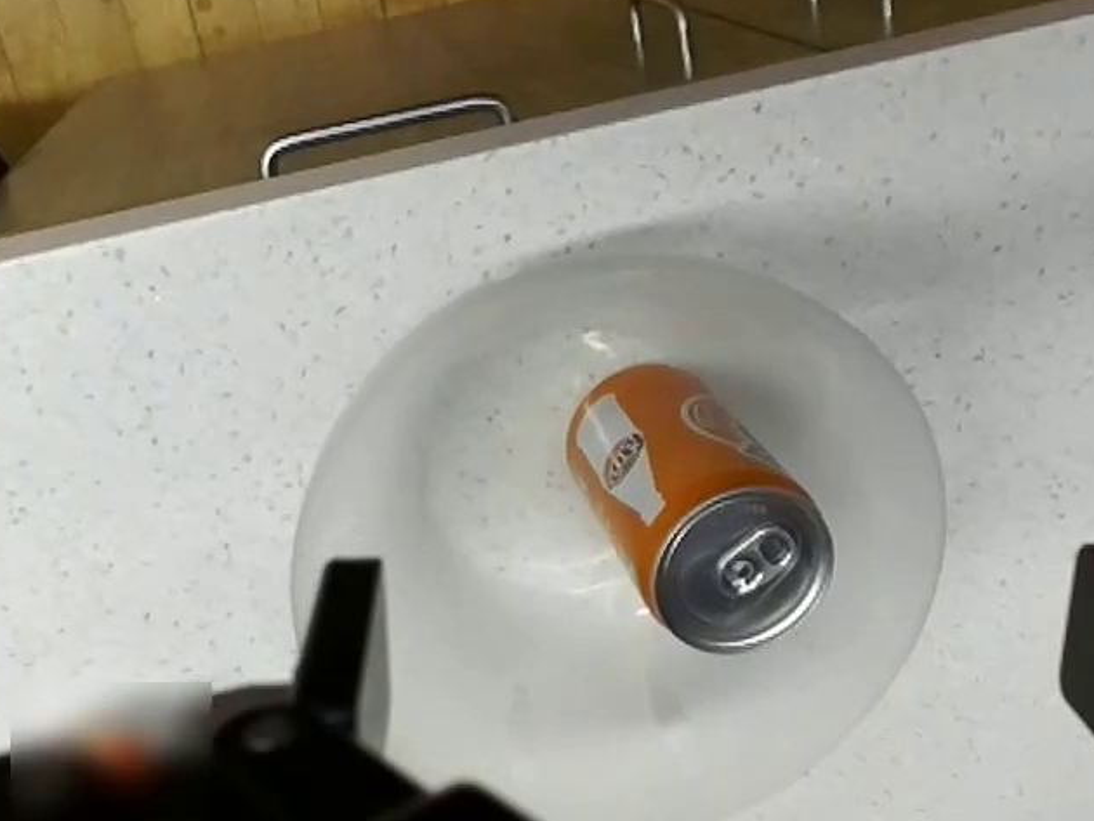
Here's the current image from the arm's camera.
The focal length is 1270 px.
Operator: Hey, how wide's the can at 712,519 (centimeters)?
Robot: 5.2 centimeters
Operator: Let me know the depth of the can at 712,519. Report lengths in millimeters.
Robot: 352 millimeters
